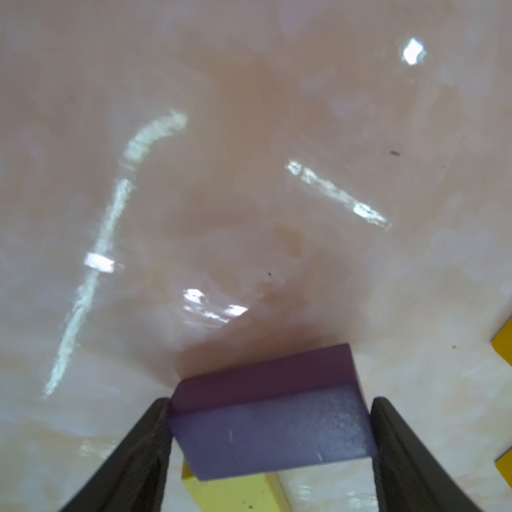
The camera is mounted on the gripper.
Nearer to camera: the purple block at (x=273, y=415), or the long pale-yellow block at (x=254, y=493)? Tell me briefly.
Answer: Looks like the purple block.
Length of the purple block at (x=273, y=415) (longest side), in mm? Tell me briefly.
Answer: Best guess, 57 millimetres.
